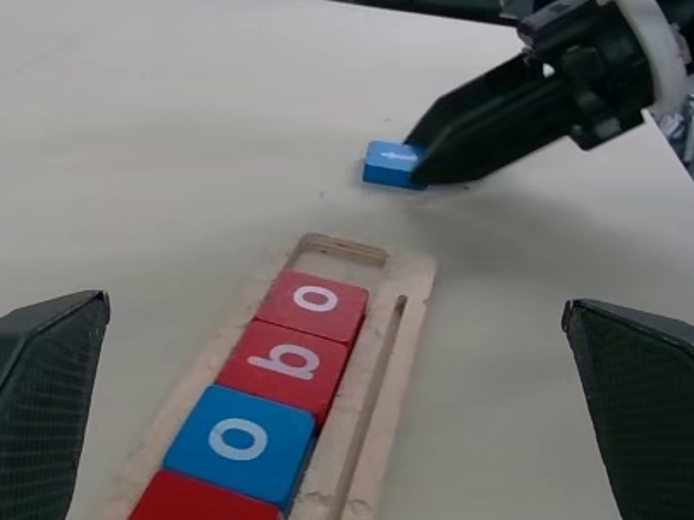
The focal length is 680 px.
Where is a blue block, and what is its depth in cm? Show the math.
Position in the image: (394, 165)
Edge pixels: (365, 161), (417, 167)
Apparent size = √((417 − 365)² + (167 − 161)²) = 52 px
Physical size ≈ 2.3 cm
Depth = focal length × physical size / apparent size = 680 × 2.3 / 52 = 30.1 cm
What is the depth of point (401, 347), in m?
0.210
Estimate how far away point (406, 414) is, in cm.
19.6
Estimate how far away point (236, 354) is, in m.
0.192
